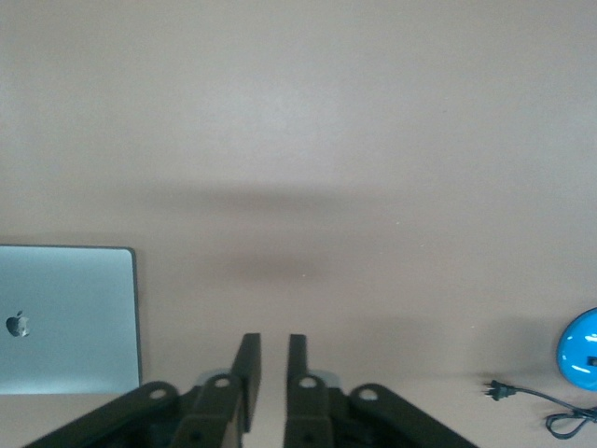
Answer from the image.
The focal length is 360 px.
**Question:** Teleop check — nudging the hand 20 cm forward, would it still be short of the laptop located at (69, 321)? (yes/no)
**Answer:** Yes

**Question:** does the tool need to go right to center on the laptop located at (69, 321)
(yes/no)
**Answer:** No

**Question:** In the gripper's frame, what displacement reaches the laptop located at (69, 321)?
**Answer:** 29.9 cm left; 10.6 cm down; 31.2 cm forward

